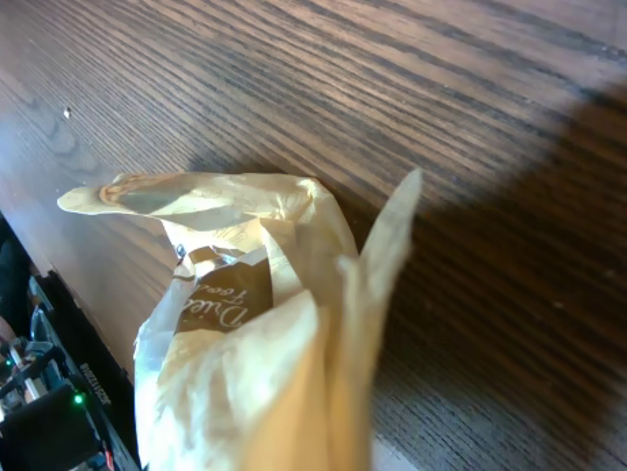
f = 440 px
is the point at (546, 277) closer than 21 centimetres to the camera yes
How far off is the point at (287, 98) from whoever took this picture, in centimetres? 11.7 centimetres.
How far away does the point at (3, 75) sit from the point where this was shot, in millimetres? I'd say 320 millimetres.
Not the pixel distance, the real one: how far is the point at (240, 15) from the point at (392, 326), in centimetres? ~9.3 centimetres
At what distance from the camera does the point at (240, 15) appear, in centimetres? Somewhere near 11.8 centimetres.
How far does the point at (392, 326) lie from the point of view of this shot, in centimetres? Close to 11.7 centimetres.
